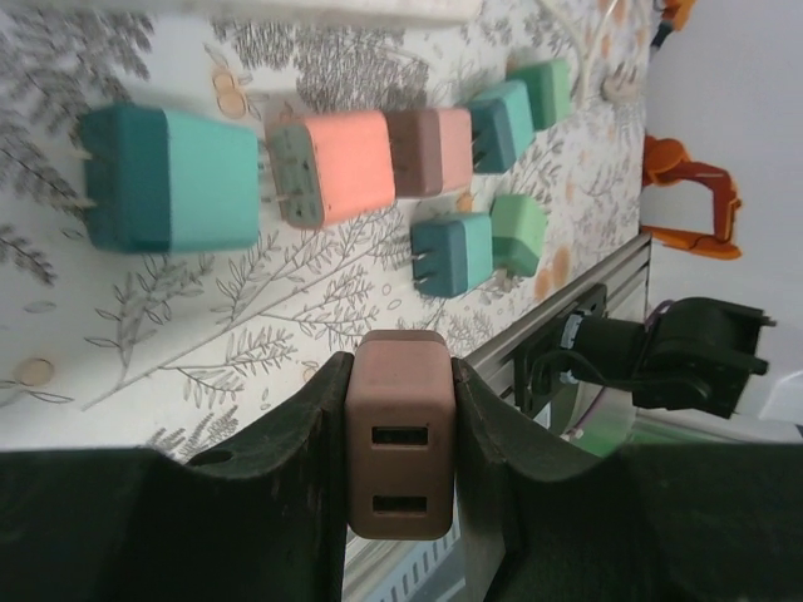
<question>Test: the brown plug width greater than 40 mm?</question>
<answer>no</answer>
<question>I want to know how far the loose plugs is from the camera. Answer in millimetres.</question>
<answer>Close to 187 mm.</answer>
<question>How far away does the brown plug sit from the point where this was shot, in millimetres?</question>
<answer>It's 113 mm away.</answer>
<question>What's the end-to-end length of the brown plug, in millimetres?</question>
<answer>I'd say 55 mm.</answer>
